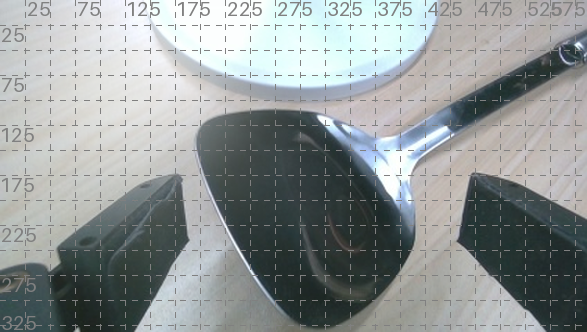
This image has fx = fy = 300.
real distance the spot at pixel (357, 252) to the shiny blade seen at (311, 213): 2.8 centimeters.
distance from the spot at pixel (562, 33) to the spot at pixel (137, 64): 30.7 centimeters.
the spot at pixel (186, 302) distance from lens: 13.2 centimeters.
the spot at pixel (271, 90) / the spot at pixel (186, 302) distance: 11.8 centimeters.
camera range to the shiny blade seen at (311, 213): 14.4 centimeters.
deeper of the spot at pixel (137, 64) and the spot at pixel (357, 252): The spot at pixel (137, 64).
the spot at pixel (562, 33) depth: 22.7 centimeters.
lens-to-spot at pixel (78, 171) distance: 15.5 centimeters.
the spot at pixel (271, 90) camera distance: 17.6 centimeters.
